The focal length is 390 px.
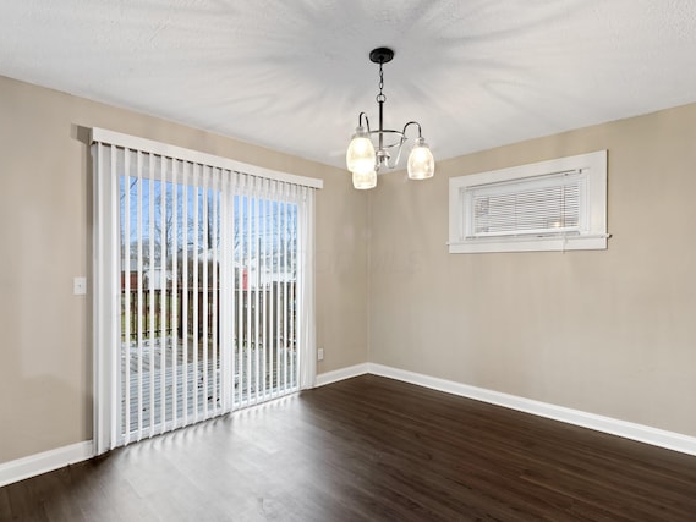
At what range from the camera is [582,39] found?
205 cm

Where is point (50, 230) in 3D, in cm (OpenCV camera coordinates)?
(-198, -20, 260)

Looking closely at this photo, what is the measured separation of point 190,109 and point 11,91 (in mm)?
1059

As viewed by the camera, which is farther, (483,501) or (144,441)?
(144,441)

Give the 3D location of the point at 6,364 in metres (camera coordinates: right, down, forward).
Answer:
(-2.12, 0.65, 2.41)

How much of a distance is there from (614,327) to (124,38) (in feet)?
12.8

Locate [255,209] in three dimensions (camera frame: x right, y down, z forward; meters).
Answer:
(-0.90, -0.50, 3.77)

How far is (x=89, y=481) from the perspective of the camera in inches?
94.5

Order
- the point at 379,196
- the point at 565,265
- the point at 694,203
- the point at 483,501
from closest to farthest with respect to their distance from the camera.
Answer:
the point at 483,501 < the point at 694,203 < the point at 565,265 < the point at 379,196

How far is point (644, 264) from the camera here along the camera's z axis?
303 centimetres

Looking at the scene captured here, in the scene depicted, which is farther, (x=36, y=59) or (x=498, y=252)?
(x=498, y=252)

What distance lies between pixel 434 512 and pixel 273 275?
98.2 inches

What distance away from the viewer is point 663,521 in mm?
2064

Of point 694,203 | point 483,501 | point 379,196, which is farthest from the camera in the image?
point 379,196

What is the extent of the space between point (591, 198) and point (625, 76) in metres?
1.09

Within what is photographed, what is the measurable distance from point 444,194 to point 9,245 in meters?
3.71

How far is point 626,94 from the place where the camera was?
2.70 meters

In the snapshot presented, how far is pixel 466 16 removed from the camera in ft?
6.10

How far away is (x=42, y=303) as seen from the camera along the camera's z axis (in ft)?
8.37

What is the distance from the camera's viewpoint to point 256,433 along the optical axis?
3090 millimetres

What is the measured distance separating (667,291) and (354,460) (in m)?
2.61

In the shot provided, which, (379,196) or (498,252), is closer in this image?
(498,252)

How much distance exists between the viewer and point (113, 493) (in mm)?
2266
